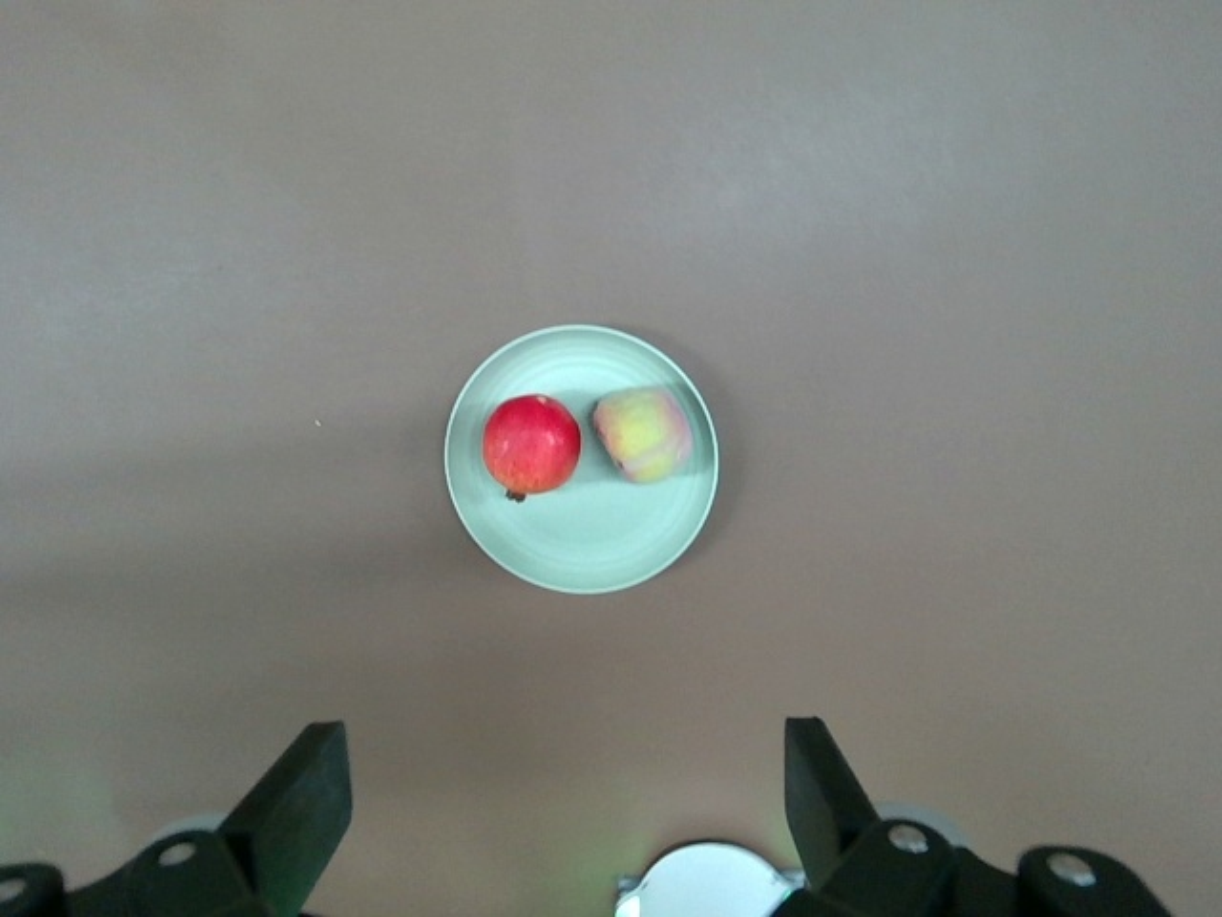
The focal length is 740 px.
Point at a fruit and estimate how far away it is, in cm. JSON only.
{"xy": [531, 434], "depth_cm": 55.4}
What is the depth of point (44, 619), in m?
0.722
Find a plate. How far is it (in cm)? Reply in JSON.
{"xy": [604, 533], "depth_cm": 63.9}
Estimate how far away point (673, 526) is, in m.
0.621
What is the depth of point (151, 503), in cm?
67.9
